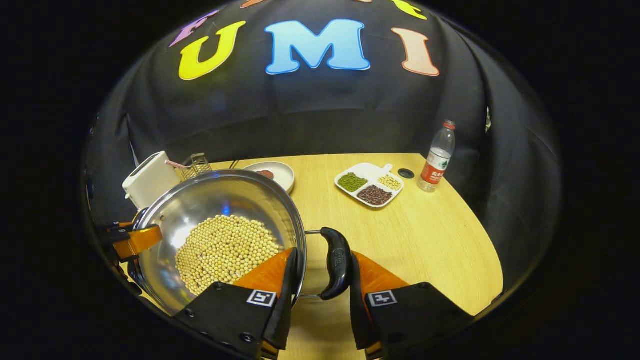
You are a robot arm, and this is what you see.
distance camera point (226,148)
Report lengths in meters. about 0.573 meters
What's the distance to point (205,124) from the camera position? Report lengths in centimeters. about 49.4 centimeters
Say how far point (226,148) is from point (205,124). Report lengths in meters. about 0.162 meters
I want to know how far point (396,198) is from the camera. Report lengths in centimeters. about 37.1 centimeters
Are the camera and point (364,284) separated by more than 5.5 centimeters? yes
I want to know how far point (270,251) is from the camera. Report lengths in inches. about 6.9 inches
